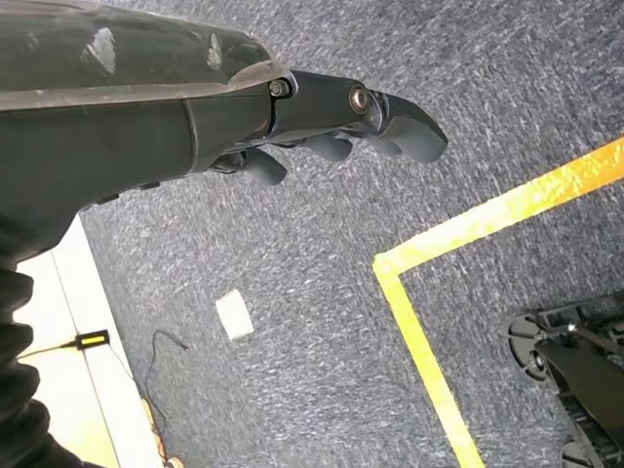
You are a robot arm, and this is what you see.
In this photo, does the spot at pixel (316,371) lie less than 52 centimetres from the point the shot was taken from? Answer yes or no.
No.

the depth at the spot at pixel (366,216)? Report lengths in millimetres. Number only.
737

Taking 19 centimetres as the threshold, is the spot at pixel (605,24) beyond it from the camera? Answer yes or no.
Yes.

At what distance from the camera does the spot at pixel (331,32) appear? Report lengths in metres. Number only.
0.726

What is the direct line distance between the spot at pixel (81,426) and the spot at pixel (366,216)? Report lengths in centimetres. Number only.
128.1

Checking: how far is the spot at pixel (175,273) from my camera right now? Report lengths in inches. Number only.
50.2

